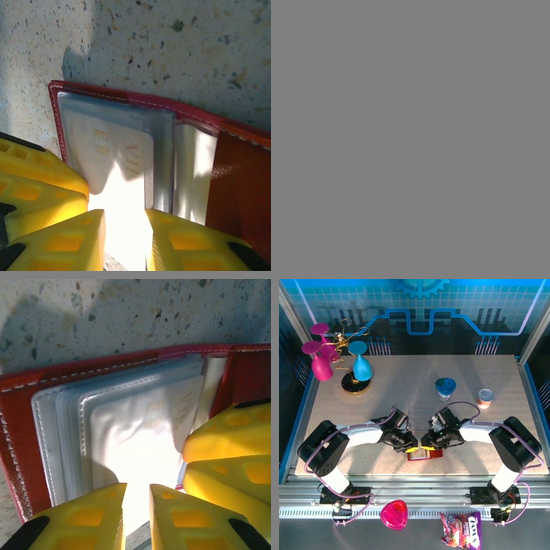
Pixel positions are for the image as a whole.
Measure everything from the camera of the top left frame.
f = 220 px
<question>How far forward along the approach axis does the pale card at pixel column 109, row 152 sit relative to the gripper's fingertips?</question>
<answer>1.5 centimetres forward.</answer>
